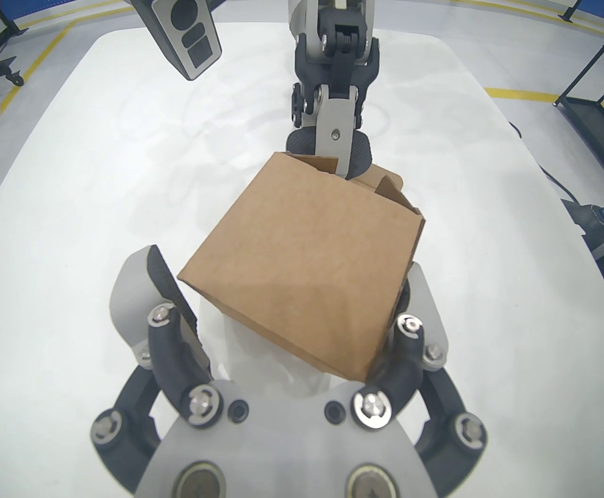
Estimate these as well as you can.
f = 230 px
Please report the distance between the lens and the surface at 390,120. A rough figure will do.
26 cm

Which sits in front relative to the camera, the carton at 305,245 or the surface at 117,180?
the carton at 305,245

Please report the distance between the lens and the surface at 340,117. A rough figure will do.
13 cm

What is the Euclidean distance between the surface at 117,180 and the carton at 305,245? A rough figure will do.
21 cm

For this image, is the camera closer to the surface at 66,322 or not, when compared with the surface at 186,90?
yes

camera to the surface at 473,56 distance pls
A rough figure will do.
144 cm

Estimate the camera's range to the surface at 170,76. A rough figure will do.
28 cm

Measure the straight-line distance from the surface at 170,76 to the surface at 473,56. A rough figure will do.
219 cm

